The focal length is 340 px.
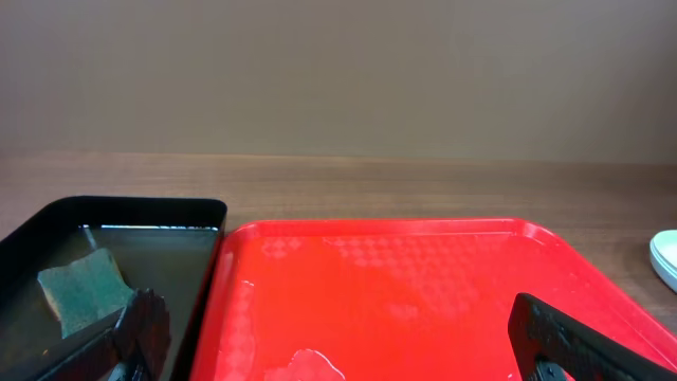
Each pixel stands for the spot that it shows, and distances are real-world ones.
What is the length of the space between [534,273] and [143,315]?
40.4 cm

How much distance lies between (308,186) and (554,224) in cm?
36.0

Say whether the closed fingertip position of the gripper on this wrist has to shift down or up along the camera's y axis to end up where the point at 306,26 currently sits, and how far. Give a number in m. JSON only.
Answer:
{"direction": "up", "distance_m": 0.284}

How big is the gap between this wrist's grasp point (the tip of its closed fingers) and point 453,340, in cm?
24.3

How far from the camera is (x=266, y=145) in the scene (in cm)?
60.3

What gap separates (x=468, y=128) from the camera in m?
0.64

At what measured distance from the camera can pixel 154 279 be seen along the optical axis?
326 millimetres

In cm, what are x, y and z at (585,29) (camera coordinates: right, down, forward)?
(42.0, -27.8, 58.1)

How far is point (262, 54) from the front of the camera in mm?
532

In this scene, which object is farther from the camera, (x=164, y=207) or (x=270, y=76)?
(x=270, y=76)

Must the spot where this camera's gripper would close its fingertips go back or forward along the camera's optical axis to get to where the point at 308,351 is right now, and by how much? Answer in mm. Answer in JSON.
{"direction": "forward", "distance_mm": 179}

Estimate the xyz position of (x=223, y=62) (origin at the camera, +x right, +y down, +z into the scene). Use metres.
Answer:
(-0.181, -0.199, 0.529)

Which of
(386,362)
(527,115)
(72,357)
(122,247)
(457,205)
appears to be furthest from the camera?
(527,115)

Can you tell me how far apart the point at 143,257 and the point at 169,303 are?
0.08 meters

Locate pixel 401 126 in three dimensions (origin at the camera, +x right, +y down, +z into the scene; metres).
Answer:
(0.110, -0.117, 0.622)

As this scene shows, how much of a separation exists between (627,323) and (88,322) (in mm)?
482

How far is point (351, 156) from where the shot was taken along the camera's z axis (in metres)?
0.64

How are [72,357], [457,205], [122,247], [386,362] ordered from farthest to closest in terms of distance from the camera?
[457,205] → [122,247] → [386,362] → [72,357]

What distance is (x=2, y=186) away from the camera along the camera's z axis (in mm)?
451

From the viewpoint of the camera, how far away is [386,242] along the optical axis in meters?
0.41

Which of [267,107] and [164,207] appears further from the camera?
[267,107]

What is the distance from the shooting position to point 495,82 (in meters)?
0.61

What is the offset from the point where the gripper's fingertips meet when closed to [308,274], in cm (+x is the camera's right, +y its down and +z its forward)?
(-3.2, 5.2, 25.7)

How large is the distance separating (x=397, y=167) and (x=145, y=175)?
40.6cm

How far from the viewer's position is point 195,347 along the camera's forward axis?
259mm

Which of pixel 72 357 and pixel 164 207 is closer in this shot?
pixel 72 357

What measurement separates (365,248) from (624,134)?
65.9 cm
